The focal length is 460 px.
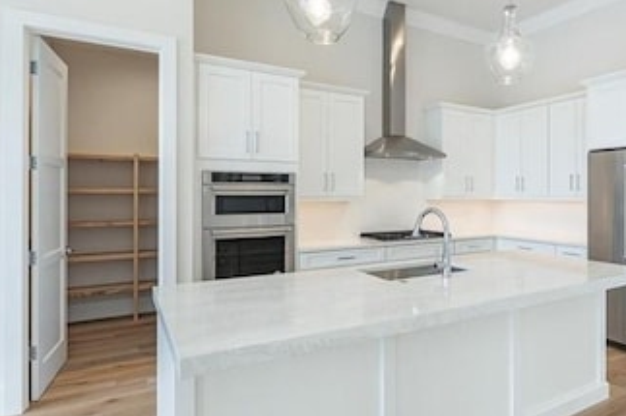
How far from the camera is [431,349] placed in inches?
81.0

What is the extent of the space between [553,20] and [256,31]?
338 cm

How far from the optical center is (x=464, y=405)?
217 cm

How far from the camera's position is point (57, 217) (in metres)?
3.71

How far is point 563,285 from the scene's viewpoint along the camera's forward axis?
2.07m

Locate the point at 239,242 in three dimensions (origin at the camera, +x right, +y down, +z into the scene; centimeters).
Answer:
(-52, 27, 377)

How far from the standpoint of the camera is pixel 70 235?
17.2 ft

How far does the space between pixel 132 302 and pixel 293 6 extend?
13.3ft

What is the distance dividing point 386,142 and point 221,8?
1.99 metres

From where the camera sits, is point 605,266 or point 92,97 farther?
point 92,97

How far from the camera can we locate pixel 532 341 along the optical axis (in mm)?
2365

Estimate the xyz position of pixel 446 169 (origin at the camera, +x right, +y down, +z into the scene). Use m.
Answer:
(1.57, -0.45, 4.99)

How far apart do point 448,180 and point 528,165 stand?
2.94ft

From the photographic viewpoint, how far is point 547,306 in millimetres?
2409

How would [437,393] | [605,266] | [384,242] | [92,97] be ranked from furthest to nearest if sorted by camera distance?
[92,97] → [384,242] → [605,266] → [437,393]

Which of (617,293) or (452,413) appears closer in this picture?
(452,413)

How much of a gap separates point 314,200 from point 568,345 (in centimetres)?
254

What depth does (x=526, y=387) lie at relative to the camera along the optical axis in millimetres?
2365

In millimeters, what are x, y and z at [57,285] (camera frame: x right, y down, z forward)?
(-1806, 557, 3729)

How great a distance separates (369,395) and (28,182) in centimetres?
250

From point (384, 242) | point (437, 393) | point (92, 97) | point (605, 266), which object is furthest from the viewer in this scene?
point (92, 97)

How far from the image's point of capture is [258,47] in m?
4.49

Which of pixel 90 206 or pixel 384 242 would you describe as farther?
pixel 90 206
